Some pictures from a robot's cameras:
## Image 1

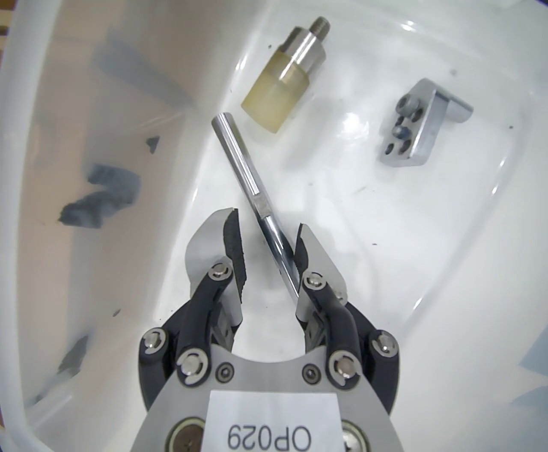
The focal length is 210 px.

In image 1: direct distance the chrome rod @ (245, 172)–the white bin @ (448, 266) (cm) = 14.1
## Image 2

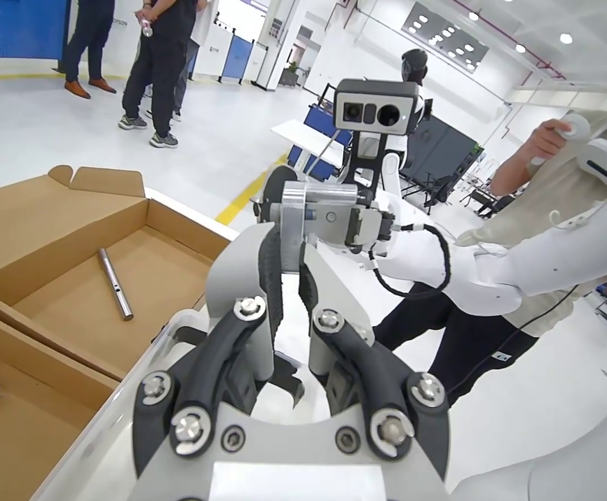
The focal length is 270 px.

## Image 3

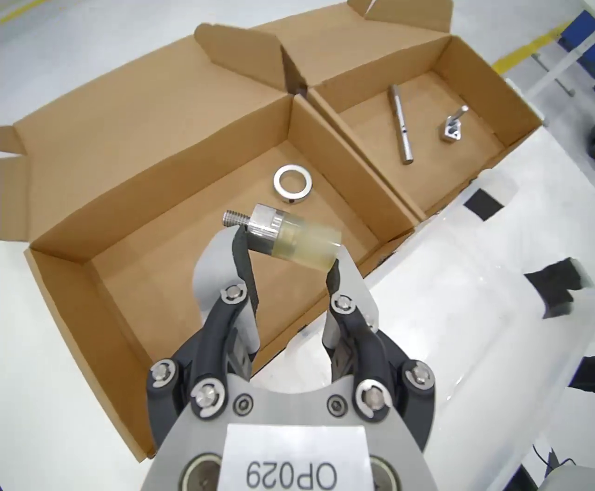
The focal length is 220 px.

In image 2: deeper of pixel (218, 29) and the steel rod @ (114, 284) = pixel (218, 29)
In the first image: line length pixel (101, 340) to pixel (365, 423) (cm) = 15.2
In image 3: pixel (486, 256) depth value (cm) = 30.5
